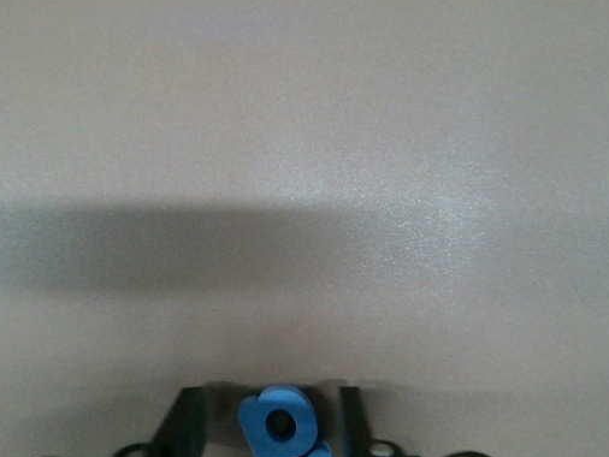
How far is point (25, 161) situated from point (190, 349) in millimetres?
84

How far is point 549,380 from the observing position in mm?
158

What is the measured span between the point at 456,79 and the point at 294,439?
13.2 centimetres

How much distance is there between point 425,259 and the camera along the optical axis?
0.516 ft

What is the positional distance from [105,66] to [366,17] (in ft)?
0.293

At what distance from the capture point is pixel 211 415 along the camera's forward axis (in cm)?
15.5

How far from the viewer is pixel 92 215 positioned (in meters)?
0.155

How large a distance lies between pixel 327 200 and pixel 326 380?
61 millimetres

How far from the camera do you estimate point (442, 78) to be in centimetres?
15.9

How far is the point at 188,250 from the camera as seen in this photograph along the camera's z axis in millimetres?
155

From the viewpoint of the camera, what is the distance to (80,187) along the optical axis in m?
0.155

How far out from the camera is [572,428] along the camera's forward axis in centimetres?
15.8

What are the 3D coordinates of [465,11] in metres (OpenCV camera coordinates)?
(0.055, -0.074, 0.159)

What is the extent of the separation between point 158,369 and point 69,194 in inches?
2.60

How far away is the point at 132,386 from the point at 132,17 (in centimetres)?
12.4

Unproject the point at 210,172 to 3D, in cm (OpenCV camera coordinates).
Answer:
(-3.2, -1.9, 15.6)

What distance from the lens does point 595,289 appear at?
6.25 inches

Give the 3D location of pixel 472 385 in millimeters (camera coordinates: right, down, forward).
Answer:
(57, 54, 157)
